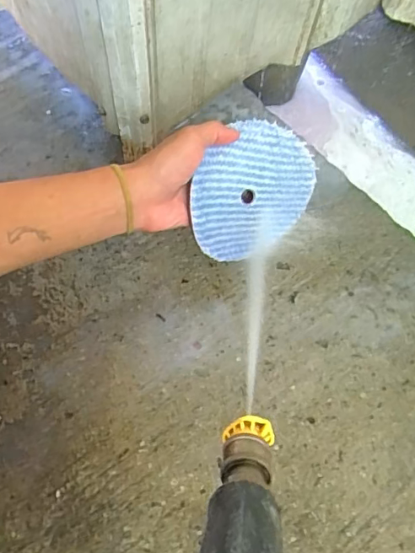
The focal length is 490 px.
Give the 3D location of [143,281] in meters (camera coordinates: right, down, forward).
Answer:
(-0.075, 0.005, 0.568)

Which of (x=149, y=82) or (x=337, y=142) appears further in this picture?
(x=337, y=142)

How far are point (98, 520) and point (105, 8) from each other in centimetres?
47.2

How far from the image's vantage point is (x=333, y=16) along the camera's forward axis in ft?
2.214

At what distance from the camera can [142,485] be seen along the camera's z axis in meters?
0.490

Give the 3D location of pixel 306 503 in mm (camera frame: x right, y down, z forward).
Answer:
(96, 222, 489)

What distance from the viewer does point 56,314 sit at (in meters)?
0.545

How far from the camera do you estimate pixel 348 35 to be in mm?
801

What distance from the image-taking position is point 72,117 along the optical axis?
2.123ft

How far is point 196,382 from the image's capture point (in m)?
0.531

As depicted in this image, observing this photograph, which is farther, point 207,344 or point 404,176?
point 404,176

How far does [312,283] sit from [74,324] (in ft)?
0.911

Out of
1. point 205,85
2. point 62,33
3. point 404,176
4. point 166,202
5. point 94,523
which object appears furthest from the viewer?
point 404,176

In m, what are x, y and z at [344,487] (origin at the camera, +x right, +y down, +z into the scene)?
(0.135, 0.209, 0.496)

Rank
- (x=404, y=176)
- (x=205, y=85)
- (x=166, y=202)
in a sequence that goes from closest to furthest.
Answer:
1. (x=166, y=202)
2. (x=205, y=85)
3. (x=404, y=176)

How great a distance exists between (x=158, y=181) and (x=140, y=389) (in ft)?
0.773

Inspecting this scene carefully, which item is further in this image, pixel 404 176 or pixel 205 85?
pixel 404 176

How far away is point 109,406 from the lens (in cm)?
51.6

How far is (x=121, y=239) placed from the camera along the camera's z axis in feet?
1.925

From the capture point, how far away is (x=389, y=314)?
0.569 metres

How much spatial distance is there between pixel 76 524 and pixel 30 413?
0.386 feet

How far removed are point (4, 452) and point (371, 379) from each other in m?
0.392

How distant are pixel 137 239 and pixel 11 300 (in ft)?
0.528
